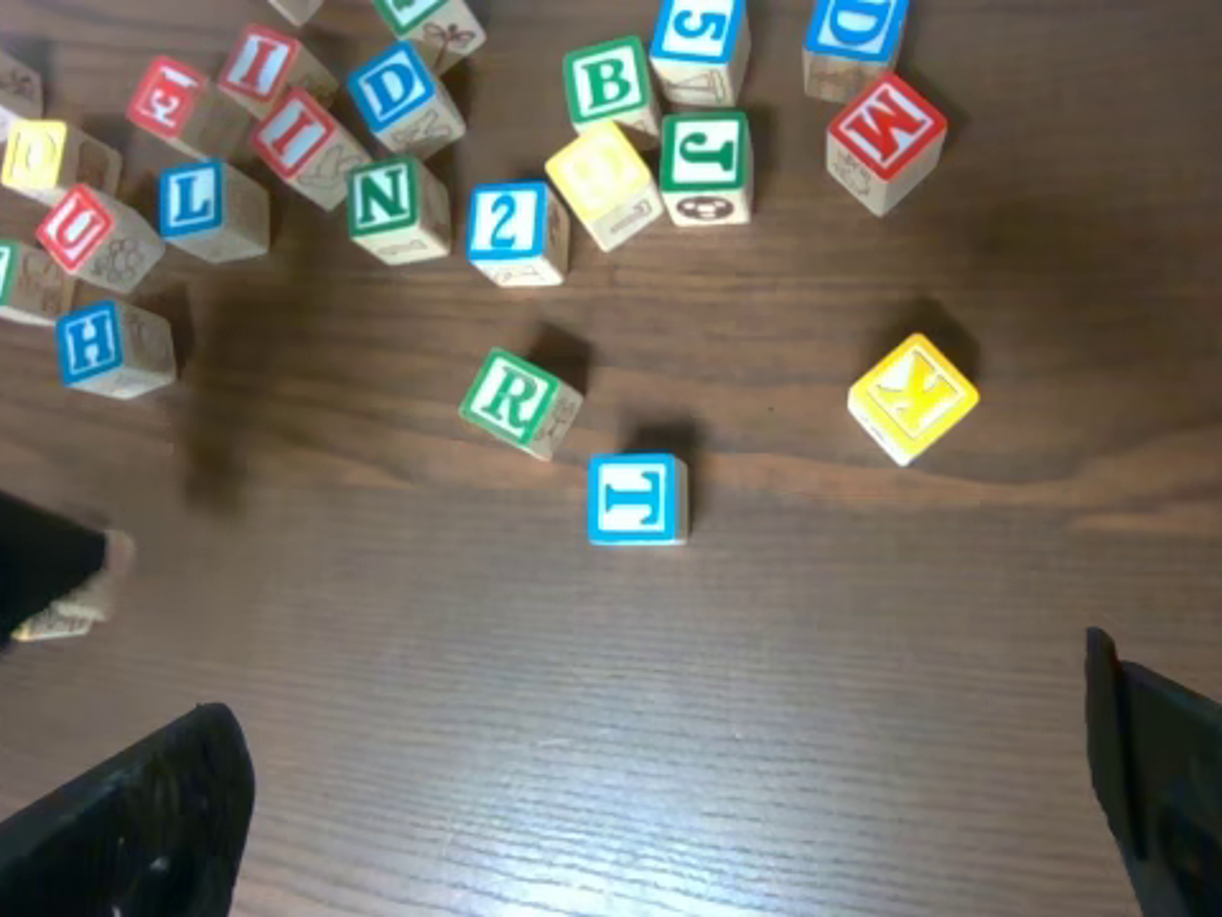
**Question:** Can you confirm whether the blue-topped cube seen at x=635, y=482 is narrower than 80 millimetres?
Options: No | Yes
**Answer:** Yes

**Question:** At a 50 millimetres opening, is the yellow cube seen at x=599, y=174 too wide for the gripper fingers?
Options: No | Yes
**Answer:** No

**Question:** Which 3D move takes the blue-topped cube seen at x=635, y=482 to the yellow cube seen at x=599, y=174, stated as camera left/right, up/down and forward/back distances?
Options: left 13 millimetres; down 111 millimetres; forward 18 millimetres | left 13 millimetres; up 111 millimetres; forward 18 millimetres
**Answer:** left 13 millimetres; up 111 millimetres; forward 18 millimetres

